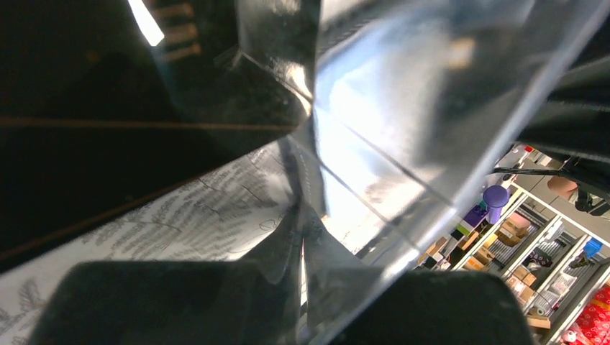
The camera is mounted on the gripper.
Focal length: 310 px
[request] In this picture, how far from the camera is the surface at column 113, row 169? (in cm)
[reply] Roughly 7.3 cm from the viewpoint.
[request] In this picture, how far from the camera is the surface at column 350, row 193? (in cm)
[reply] Roughly 17.4 cm from the viewpoint.
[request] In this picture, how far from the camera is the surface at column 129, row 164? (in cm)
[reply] Roughly 7.5 cm from the viewpoint.
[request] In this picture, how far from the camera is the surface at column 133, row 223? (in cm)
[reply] Roughly 8.9 cm from the viewpoint.
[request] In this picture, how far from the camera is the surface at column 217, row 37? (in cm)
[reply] Roughly 7.0 cm from the viewpoint.
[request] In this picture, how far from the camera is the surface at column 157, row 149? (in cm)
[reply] Roughly 7.7 cm from the viewpoint.
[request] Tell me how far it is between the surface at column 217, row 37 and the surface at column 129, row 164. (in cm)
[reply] The distance is about 3.7 cm.
